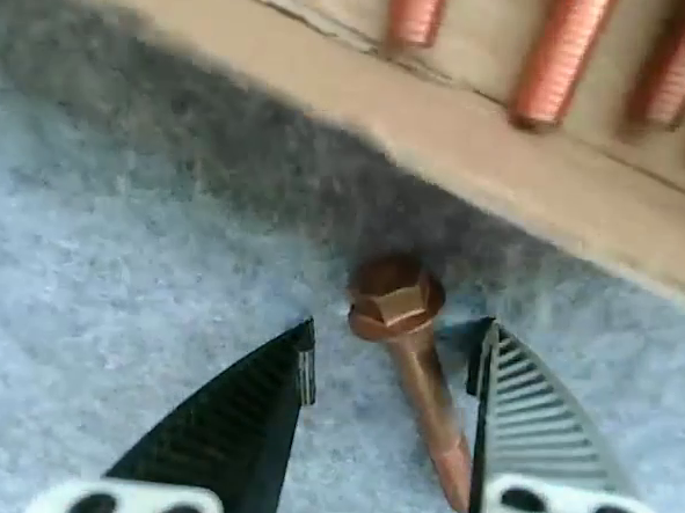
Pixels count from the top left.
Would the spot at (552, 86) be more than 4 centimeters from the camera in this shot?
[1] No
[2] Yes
2
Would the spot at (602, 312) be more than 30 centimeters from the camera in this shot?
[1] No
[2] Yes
1
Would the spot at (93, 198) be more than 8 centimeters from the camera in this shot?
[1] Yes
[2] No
1
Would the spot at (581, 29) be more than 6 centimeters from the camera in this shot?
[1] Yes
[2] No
1
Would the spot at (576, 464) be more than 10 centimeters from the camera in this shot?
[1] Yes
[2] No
2
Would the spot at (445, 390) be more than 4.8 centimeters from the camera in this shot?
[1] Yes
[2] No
1
